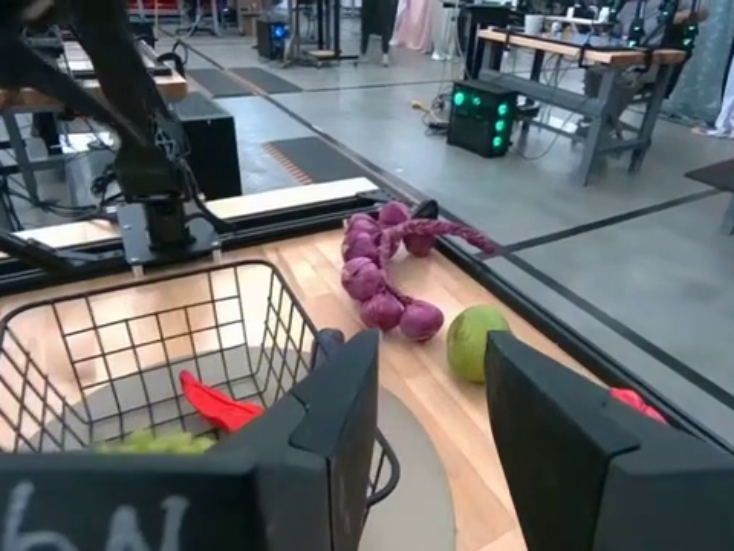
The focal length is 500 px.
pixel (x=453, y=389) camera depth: 51.5cm
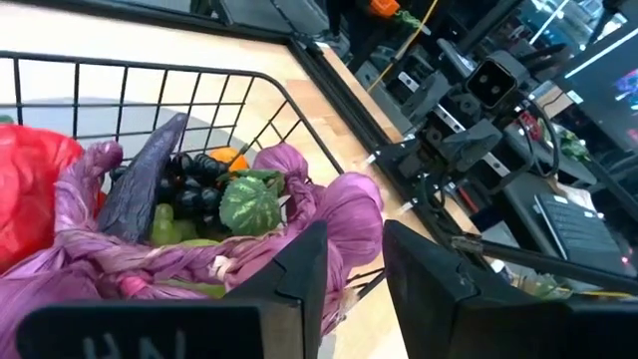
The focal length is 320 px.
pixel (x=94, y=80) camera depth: 37.5cm
